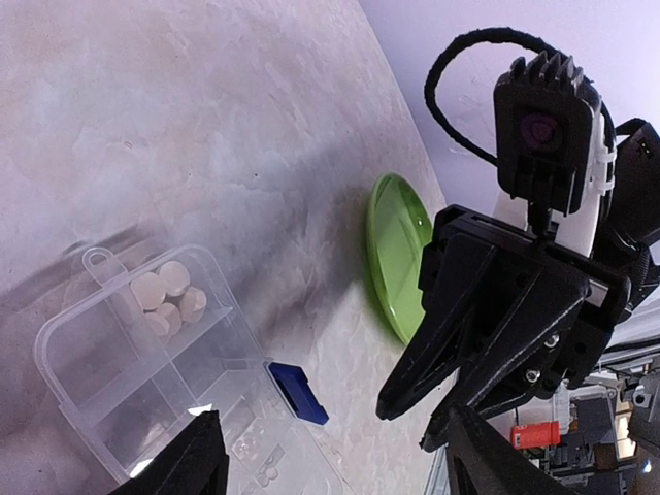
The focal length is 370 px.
To grasp the lid at pixel (129, 386), the jaws have to slide left.
In the tool frame, the up-or-down offset from the tool line to the lid at pixel (129, 386) is 0.2 inches up.
